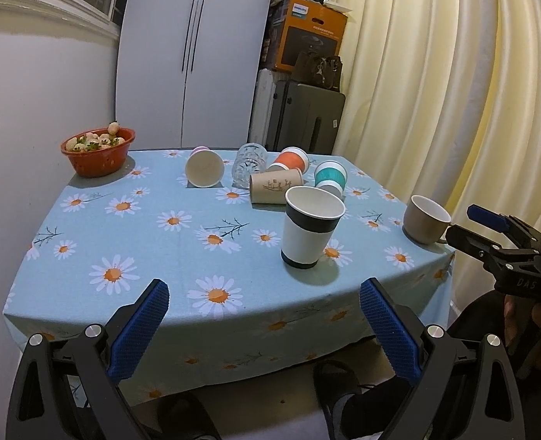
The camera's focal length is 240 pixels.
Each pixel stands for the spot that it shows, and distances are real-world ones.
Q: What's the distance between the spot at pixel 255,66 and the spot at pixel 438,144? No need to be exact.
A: Approx. 131 centimetres
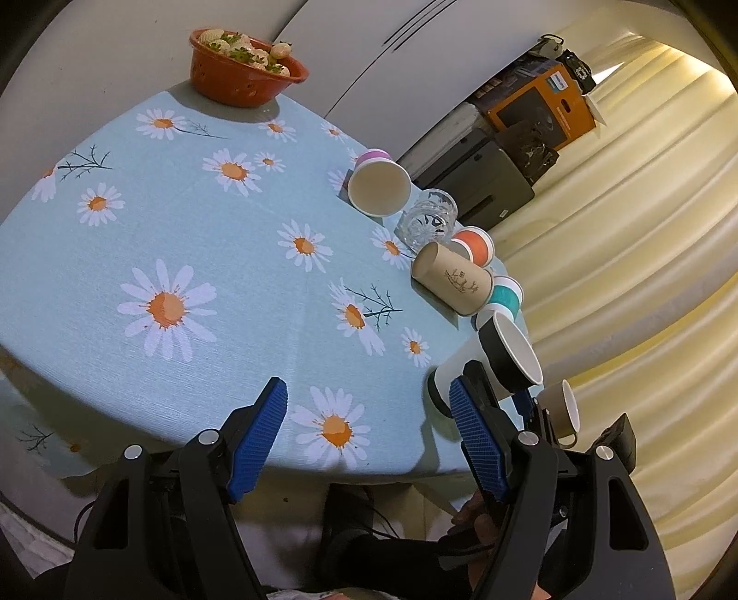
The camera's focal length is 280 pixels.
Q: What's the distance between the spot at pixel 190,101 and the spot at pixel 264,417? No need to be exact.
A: Approx. 36 centimetres
